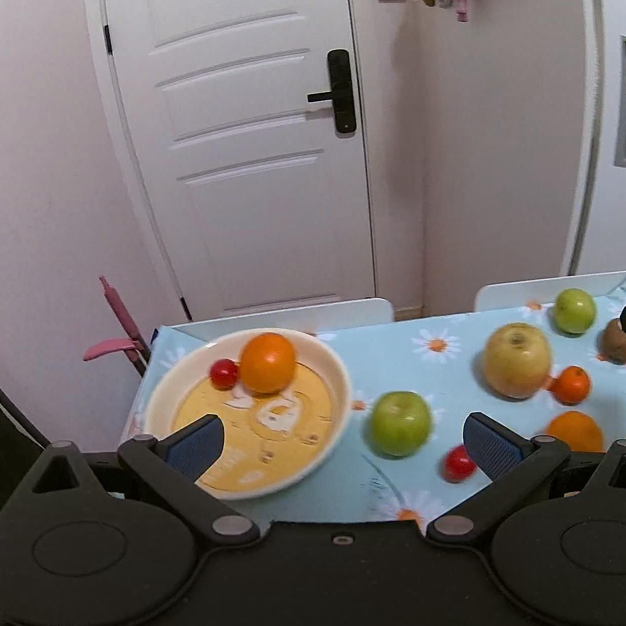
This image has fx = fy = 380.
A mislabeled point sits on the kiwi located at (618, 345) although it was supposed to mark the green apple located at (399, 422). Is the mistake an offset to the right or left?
right

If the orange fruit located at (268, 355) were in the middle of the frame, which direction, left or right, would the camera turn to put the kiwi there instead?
right

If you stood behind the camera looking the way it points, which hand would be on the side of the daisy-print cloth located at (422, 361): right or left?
right

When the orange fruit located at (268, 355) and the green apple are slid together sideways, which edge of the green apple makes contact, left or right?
left

